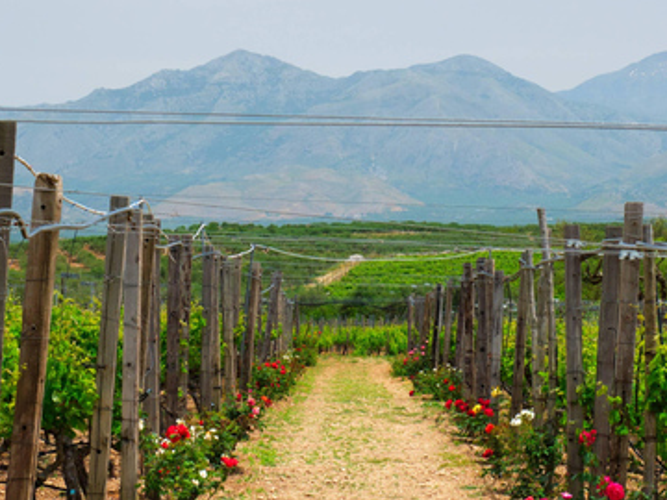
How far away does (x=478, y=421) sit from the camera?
1428 cm

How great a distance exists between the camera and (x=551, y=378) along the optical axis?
10846 millimetres

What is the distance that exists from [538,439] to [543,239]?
1887mm

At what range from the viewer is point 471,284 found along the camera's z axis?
18978 mm

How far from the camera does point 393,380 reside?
27.8m

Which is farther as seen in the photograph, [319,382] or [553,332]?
[319,382]

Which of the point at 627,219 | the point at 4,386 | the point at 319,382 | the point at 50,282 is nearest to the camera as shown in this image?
the point at 50,282

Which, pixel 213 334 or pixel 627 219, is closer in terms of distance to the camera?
pixel 627 219

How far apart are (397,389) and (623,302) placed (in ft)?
54.7

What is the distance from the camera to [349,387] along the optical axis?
24.3 metres

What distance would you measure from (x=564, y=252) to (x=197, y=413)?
574 centimetres

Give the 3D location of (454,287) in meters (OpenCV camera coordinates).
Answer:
(2.79, 0.88, 24.90)

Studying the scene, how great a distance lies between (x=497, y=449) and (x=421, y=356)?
556 inches

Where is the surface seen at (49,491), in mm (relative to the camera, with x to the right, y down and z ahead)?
(-2705, 2301, 10062)

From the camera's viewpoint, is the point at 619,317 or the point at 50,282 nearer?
the point at 50,282

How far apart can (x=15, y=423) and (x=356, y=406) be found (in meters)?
14.2

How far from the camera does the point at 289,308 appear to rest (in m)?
34.1

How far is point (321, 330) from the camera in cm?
4592

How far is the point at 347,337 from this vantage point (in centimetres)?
4724

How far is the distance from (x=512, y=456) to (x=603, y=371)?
10.7 feet

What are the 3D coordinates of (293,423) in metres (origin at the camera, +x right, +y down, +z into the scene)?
(-0.62, 2.68, 16.51)

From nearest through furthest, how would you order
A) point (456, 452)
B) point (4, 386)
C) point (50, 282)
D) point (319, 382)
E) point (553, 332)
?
1. point (50, 282)
2. point (4, 386)
3. point (553, 332)
4. point (456, 452)
5. point (319, 382)

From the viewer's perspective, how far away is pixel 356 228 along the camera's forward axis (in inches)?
3114
